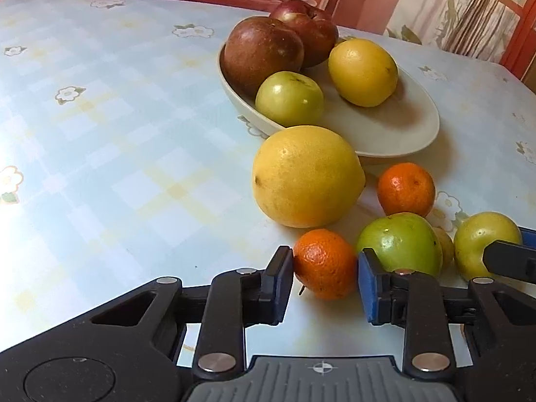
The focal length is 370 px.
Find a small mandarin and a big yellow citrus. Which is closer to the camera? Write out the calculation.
Small mandarin: pixel (323, 262), depth ~ 13.6 cm
Big yellow citrus: pixel (306, 175), depth ~ 16.7 cm
Compare the depths: 13.6 < 16.7
Answer: small mandarin
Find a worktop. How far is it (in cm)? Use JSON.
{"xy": [88, 152], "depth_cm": 18.4}
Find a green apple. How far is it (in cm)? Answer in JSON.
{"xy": [400, 244], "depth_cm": 15.0}
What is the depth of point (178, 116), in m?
0.231
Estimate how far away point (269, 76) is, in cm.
22.9
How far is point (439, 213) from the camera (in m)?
0.242
